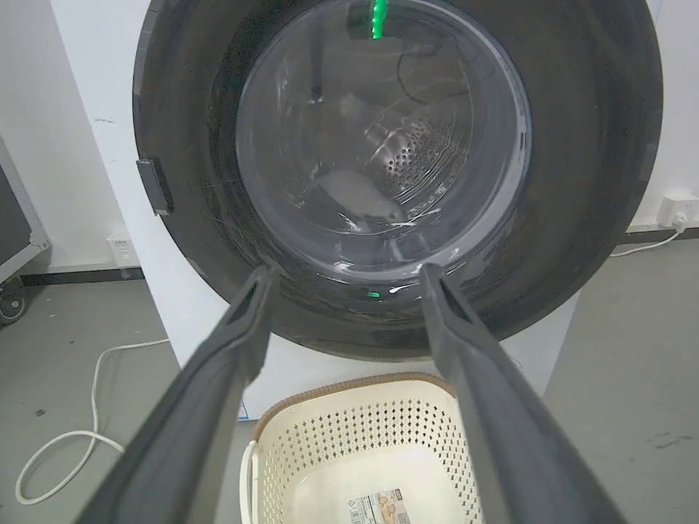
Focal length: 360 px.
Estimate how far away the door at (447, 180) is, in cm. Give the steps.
Physical span ≈ 49.2 cm
Endpoints: (143, 180), (648, 180)
Apparent span = 648 - 143 = 505 px
Depth = focal length · physical span / apparent span = 360 · 49.2 / 505 = 35.1 cm
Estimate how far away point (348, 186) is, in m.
0.459
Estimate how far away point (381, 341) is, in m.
0.448
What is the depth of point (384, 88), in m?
0.399
